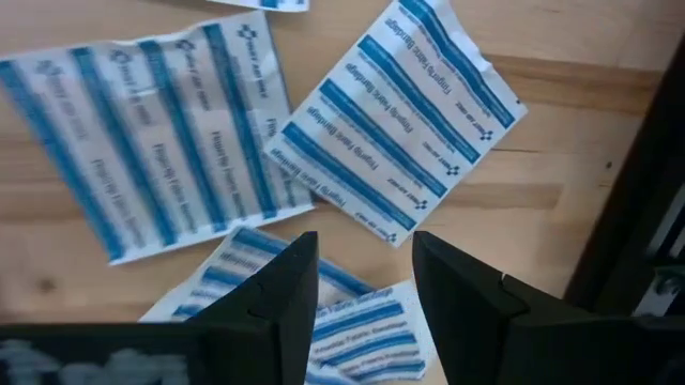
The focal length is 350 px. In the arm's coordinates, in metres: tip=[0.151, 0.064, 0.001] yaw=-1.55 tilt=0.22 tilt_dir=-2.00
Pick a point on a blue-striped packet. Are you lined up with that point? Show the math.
Blue-striped packet: pixel (250, 246)
Where the gripper would land: (362, 226)
Error right in the image ~ -0.038 m
Error up in the image ~ -0.002 m
Image right, in the arm's axes = (cos(yaw), sin(yaw)) = (cos(-1.55), sin(-1.55)) = (0.021, -1.000)
Image up, in the arm's axes = (-sin(yaw), cos(yaw)) = (1.000, 0.021)
Move = error right * image right + error up * image up = -0.038 * (0.021, -1.000) + (-0.002) * (1.000, 0.021) = (-0.003, 0.038) m
New position = tip + move = (0.151, 0.064) + (-0.003, 0.038) = (0.148, 0.102) m
Length of the move = sqrt((-0.003)**2 + 0.038**2) = 0.038 m
Lined up (within 0.02 m)? 0.038 >= 0.02, so no
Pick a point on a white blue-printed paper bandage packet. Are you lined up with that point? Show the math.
White blue-printed paper bandage packet: pixel (153, 111)
Where the gripper would land: (362, 226)
Error right in the image ~ -0.059 m
Error up in the image ~ 0.043 m
Image right, in the arm's axes = (cos(yaw), sin(yaw)) = (cos(-1.55), sin(-1.55)) = (0.021, -1.000)
Image up, in the arm's axes = (-sin(yaw), cos(yaw)) = (1.000, 0.021)
Move = error right * image right + error up * image up = -0.059 * (0.021, -1.000) + 0.043 * (1.000, 0.021) = (0.042, 0.060) m
New position = tip + move = (0.151, 0.064) + (0.042, 0.060) = (0.193, 0.124) m
Length of the move = sqrt(0.042**2 + 0.060**2) = 0.073 m
Lined up (within 0.02 m)? 0.073 >= 0.02, so no
